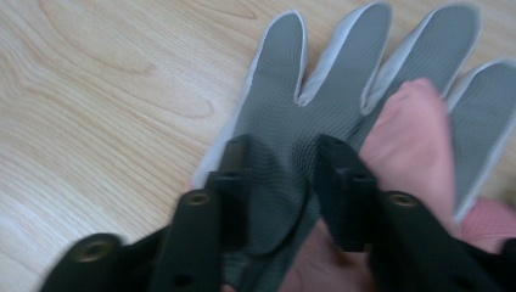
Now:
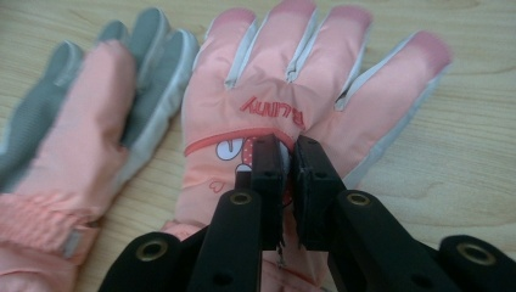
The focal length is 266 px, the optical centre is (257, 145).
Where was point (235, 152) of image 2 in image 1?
out of view
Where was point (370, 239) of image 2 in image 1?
on the gripper
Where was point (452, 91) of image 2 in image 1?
out of view
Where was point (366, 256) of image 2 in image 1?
on the gripper
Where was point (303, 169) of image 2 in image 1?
on the gripper
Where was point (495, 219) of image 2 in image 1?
out of view
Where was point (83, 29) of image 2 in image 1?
[34, 30]
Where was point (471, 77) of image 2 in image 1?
out of view
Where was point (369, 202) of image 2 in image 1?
on the gripper
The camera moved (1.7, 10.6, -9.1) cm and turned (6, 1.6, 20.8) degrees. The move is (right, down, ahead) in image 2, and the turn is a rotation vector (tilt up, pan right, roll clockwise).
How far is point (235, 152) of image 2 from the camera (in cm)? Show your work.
In image 1: out of view, so can't triangulate
Depth ~ 12.2 cm
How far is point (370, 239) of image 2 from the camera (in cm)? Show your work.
In image 1: it moves with the camera, so can't triangulate
Depth ~ 5.6 cm
